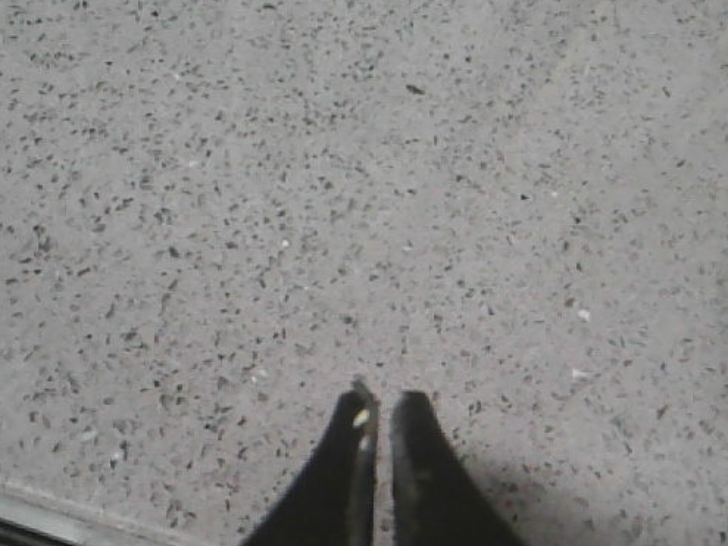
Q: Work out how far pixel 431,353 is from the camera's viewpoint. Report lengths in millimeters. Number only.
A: 215
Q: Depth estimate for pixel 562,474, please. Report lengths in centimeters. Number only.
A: 20.6
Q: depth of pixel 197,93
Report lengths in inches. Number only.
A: 9.5
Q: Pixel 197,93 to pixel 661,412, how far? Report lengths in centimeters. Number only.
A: 17.9
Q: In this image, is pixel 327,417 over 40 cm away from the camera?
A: nope
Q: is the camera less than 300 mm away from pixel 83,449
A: yep
